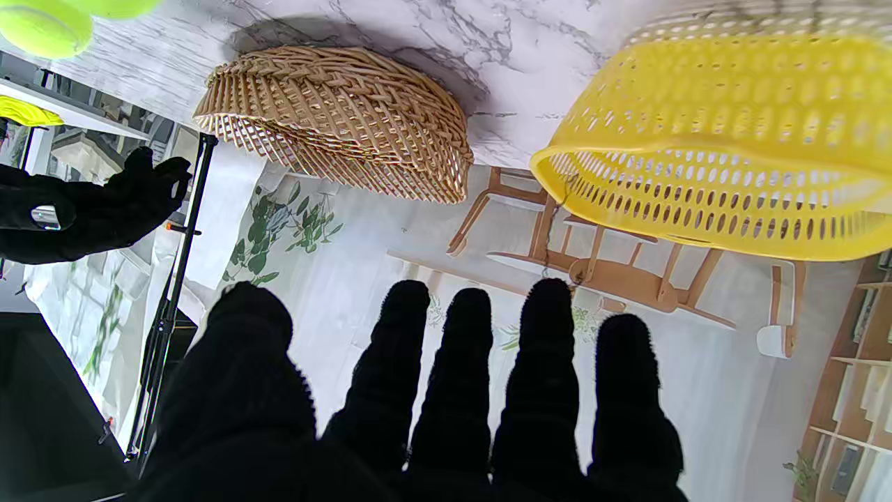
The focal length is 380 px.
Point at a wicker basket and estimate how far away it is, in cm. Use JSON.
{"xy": [335, 118], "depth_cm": 26.4}
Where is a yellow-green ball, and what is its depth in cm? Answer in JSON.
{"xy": [42, 25], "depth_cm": 29.2}
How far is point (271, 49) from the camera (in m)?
0.317
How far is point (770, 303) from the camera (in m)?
0.598
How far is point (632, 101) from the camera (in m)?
0.167
